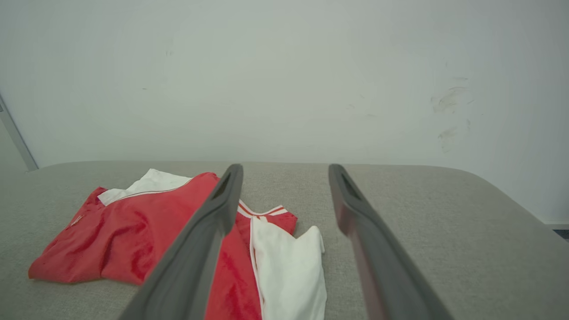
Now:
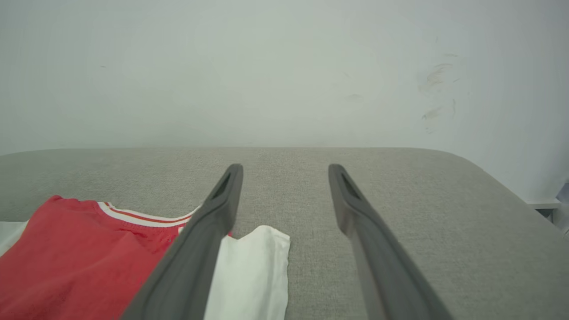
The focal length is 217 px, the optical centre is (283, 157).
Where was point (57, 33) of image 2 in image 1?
[108, 59]
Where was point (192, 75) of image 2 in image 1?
[224, 98]
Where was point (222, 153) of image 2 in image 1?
[251, 167]
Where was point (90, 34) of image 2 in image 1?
[137, 62]
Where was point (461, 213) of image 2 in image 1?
[472, 225]
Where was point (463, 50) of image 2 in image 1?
[475, 75]
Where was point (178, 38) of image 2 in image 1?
[213, 65]
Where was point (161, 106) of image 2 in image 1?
[194, 124]
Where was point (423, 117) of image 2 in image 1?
[438, 137]
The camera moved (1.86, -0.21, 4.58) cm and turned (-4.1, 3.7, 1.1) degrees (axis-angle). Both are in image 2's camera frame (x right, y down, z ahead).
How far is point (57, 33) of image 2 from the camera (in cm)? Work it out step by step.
Match in image 1: (108, 59)
Lens distortion: too large to triangulate
Estimated depth ≈ 51.6 cm
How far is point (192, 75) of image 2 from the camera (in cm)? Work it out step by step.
Match in image 1: (224, 98)
Lens distortion: small
Corrected for the turn = (224, 98) rotated by (4.1, -3.7, -1.1) degrees = (206, 81)
Parallax in x = 206 - 192 = 14 px
Pixels from centre = 206 - 283 = -77 px
Depth = (focal length · move right - pixels from centre · move ahead) / parallax = (217 · 1.86 - (-77) · 4.58) / 14 = (403.62 - (-352.66)) / 14 = 756.28 / 14 = 54.0 cm
